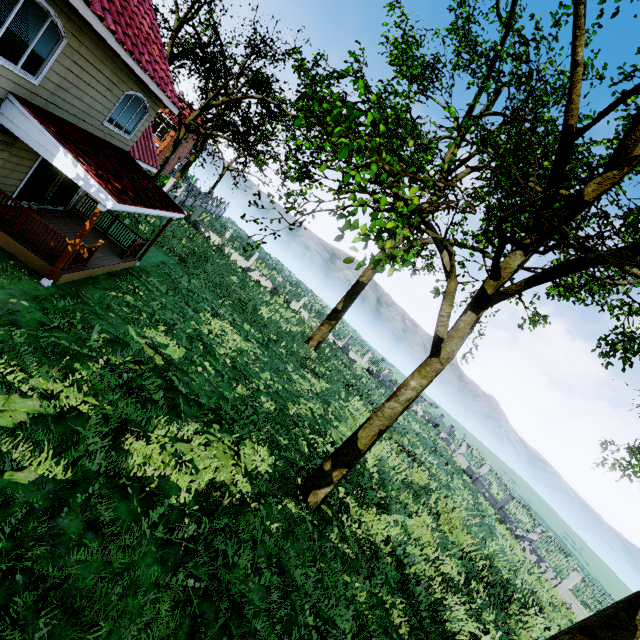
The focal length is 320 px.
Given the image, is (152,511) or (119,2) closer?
(152,511)

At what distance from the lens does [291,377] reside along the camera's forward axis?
17078 millimetres

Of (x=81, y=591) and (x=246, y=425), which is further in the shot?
(x=246, y=425)

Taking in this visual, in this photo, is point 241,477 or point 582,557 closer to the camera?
point 241,477

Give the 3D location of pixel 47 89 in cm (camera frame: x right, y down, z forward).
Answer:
(-715, -605, 840)

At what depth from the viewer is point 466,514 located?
20422 mm

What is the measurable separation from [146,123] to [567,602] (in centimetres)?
3512

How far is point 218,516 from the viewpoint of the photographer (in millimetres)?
6914

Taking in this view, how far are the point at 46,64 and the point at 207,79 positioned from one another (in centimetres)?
2184

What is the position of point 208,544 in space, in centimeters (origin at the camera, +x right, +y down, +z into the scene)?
(-222, 448, 638)

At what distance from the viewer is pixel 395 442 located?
2169 cm

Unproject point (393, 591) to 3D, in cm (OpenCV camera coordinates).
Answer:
(215, 795, 938)

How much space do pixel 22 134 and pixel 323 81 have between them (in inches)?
427

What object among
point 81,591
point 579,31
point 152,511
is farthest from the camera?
point 579,31

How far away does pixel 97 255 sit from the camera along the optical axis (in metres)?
11.6

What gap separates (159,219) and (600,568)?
8177 cm

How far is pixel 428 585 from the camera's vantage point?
411 inches

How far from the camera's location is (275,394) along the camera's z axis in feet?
46.7

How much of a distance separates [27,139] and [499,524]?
34515 millimetres

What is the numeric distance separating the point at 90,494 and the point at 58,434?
1.33m

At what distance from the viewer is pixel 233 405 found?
11.0 meters

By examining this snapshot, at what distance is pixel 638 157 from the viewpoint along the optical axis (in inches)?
323

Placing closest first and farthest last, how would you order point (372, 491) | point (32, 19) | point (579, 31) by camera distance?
point (32, 19)
point (579, 31)
point (372, 491)
